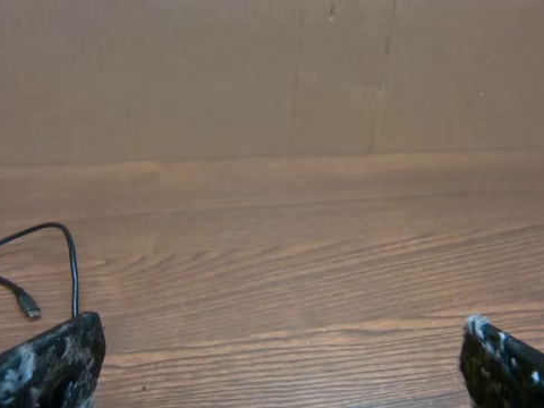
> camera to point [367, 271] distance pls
~37.7cm.
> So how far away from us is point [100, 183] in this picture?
~53.3cm.
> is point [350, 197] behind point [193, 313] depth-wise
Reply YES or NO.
YES.
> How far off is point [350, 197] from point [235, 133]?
~22.2cm.
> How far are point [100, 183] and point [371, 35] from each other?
~46.3cm.
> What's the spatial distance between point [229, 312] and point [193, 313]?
~3.1cm.
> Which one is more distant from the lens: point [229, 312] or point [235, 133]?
Point [235, 133].
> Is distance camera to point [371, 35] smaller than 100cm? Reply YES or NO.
YES.
